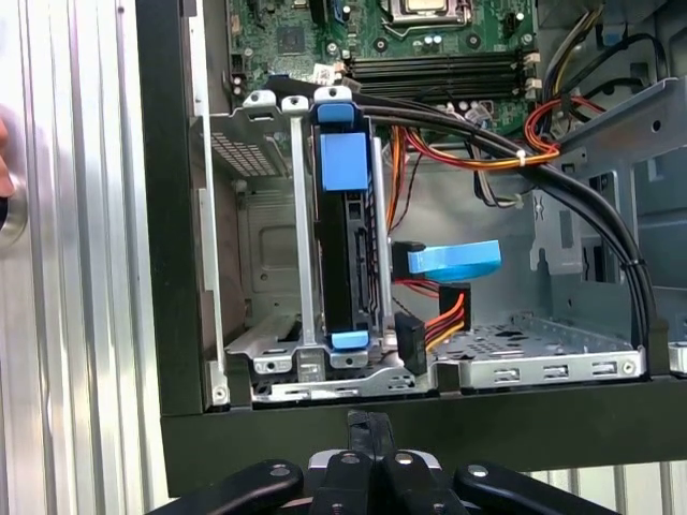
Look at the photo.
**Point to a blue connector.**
x=457, y=260

